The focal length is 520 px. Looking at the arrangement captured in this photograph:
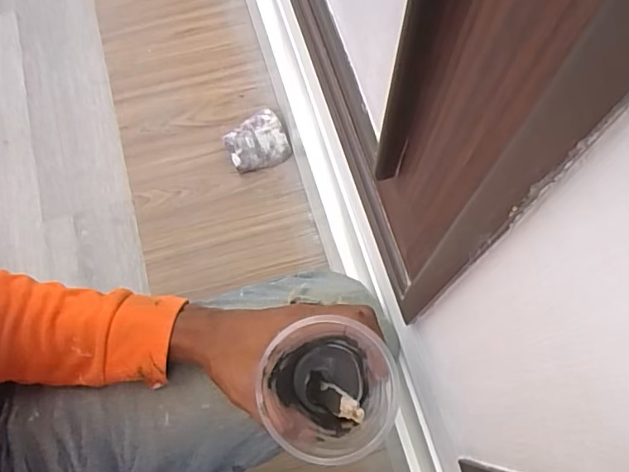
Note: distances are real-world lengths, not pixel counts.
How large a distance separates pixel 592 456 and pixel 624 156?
0.124 metres

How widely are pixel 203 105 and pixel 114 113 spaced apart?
0.566 feet

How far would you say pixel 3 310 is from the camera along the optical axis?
0.422m

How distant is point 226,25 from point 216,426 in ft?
2.900

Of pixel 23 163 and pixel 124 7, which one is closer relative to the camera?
pixel 23 163

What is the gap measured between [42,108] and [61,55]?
133 mm

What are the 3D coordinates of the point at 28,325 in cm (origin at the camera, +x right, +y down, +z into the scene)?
(-23.2, 7.2, 42.0)

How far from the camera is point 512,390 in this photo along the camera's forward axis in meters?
0.252

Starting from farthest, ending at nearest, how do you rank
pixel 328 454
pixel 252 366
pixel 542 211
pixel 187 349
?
pixel 187 349
pixel 252 366
pixel 328 454
pixel 542 211

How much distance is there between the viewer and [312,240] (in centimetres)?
89.7

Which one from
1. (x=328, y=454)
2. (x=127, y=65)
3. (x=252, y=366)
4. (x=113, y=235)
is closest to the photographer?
(x=328, y=454)

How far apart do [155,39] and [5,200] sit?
44.2cm

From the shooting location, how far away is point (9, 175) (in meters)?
0.964

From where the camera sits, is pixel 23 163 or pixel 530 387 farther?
pixel 23 163

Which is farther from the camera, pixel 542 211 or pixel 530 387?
pixel 530 387

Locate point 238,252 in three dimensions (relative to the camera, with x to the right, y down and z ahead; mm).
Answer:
(-131, 29, 894)

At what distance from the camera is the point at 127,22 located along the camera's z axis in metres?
1.104

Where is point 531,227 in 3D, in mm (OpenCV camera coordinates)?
(79, -3, 187)

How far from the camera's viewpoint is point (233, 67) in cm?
104.1

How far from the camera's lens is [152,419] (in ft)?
1.462

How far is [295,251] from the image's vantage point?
2.919 feet

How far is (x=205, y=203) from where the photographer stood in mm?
939

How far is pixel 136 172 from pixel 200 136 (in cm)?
13.6
